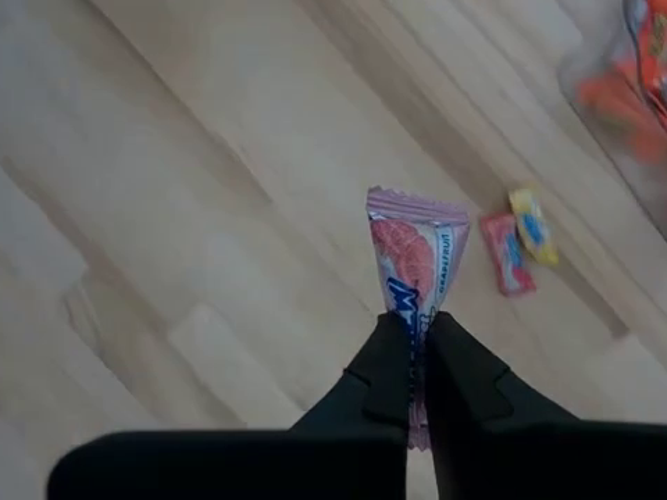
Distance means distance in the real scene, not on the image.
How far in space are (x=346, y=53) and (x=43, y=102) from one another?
0.769 ft

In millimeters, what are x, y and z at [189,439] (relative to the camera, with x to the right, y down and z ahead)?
(-11, 15, 37)

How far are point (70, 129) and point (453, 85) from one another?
0.293 m

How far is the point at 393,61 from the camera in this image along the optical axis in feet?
1.095

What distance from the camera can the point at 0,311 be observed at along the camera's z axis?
369 mm

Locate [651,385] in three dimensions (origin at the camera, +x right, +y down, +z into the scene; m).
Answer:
(0.244, 0.104, 0.330)

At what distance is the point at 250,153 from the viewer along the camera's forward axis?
34.6 centimetres

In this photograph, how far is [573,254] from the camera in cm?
33.0

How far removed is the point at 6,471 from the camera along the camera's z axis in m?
0.376

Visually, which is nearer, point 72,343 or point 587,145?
point 587,145

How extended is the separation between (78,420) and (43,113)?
0.241m

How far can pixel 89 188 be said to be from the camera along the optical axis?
358 millimetres

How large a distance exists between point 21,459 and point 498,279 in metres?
0.404

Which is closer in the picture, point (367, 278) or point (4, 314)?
point (367, 278)

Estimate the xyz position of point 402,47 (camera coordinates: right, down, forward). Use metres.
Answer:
(0.051, -0.150, 0.333)

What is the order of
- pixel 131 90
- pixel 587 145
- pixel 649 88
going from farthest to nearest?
pixel 131 90 → pixel 587 145 → pixel 649 88

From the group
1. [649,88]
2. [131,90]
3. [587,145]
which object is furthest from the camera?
[131,90]

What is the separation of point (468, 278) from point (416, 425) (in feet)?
0.858

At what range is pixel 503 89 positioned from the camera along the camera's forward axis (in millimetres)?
328

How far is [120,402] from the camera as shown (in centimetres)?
36.5

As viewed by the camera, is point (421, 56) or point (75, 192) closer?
point (421, 56)

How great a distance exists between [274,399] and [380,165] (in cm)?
19.7

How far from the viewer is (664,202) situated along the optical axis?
0.314 meters
